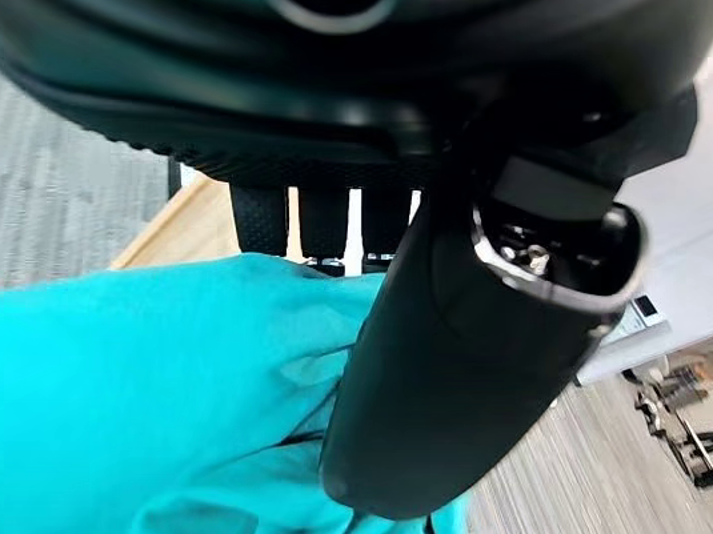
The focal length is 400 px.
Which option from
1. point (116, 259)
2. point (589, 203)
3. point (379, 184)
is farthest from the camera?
point (116, 259)

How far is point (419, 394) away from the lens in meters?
0.071

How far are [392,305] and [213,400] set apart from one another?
2.65 inches

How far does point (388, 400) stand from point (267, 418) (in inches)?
2.01

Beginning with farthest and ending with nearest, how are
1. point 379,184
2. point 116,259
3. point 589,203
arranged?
point 116,259 > point 379,184 > point 589,203

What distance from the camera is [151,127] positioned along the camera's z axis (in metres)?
0.063

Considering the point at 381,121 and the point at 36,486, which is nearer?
the point at 381,121

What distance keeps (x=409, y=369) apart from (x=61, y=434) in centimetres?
9.5

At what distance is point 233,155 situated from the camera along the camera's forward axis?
75 mm

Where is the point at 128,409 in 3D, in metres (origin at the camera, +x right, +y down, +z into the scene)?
(-0.060, 0.038, 0.108)

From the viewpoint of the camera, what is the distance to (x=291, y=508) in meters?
0.104

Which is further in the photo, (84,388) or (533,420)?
(84,388)

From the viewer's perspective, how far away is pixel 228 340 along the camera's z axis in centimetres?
11.1

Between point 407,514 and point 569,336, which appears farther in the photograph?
point 407,514

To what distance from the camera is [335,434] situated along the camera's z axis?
0.295 feet

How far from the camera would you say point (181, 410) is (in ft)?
0.359

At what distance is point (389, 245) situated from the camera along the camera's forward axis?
125mm

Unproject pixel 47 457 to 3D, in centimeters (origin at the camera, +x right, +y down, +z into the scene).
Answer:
(-7.8, 4.8, 10.4)

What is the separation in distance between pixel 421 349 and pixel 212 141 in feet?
0.162

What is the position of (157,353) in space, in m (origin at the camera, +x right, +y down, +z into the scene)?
(-0.053, 0.023, 0.110)

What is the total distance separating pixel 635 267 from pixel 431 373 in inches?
1.39

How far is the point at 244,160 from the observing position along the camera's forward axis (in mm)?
79

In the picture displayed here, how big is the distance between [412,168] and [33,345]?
0.107 meters
